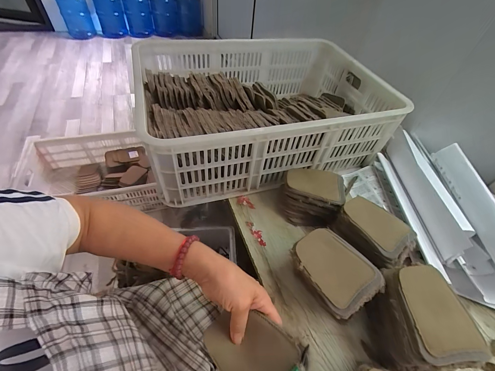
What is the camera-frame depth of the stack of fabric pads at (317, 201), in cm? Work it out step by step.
Opposite edges: (281, 197), (345, 197)
Physical span parallel to the image plane ~ 14.6 cm
Span in the image = 345 - 281 = 64 px
Focal length ~ 240 px
Depth = focal length * physical span / span in the image = 240 * 14.6 / 64 = 54.8 cm
